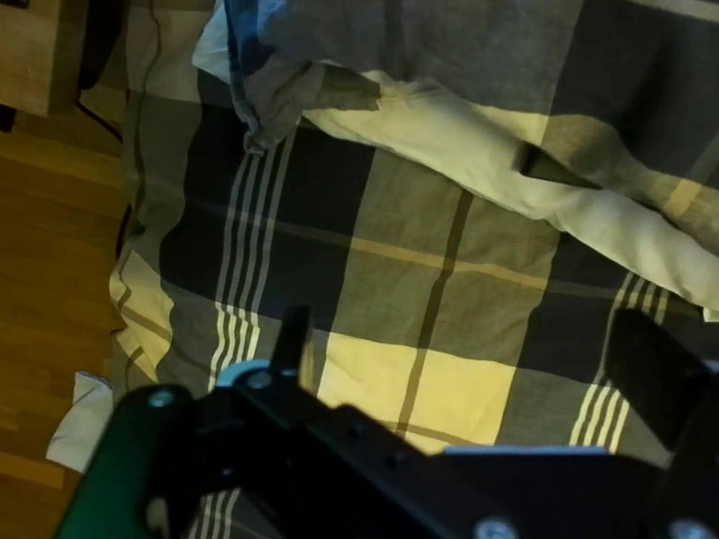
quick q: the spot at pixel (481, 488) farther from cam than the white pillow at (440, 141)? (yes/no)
no

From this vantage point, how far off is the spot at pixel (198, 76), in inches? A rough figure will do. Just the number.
17

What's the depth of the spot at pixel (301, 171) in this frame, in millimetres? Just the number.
415

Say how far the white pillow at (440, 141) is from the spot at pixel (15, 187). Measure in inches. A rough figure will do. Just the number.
42

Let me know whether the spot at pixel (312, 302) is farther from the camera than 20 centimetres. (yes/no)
yes

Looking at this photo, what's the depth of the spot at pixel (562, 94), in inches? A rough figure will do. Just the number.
9

